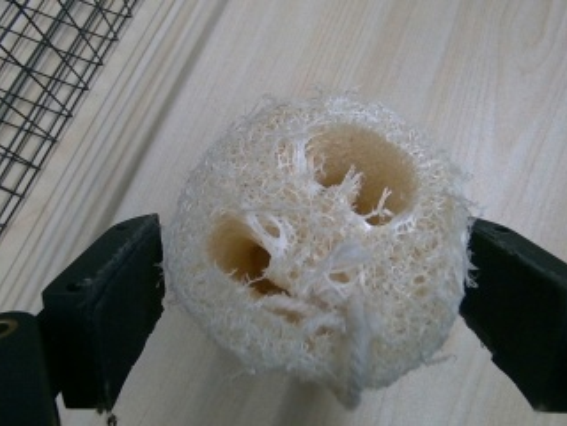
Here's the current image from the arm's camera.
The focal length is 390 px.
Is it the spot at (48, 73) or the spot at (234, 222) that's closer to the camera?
spot at (234, 222)
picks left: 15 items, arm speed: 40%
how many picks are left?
15 items
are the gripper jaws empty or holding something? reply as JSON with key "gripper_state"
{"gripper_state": "holding something"}
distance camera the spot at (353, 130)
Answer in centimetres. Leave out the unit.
8.4
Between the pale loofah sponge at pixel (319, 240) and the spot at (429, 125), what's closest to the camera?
pale loofah sponge at pixel (319, 240)
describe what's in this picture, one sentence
A pale, fibrous loofah with a couple of large holes sits between two black gripper fingers above a light wood-grain surface, with black wire mesh in the top left corner.
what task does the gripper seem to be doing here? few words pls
Gripping or picking up a loofah
